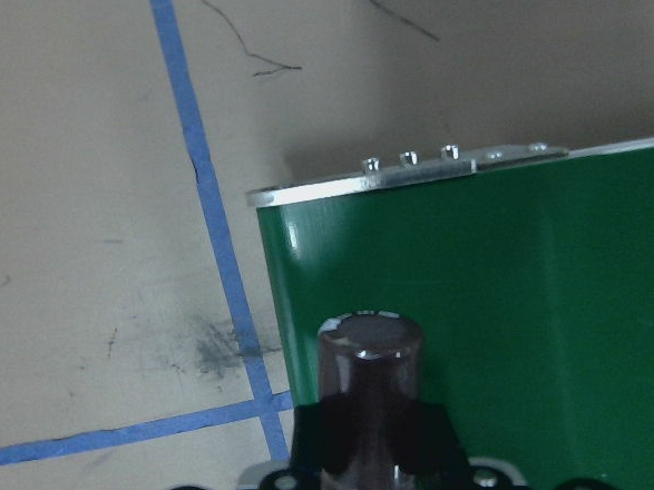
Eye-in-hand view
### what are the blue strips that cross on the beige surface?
Blue tape

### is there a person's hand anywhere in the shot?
No, no hand visible

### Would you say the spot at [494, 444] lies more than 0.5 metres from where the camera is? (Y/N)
N

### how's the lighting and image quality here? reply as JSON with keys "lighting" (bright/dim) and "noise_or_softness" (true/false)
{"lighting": "dim", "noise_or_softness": true}

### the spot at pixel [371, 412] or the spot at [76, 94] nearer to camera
spot at pixel [371, 412]

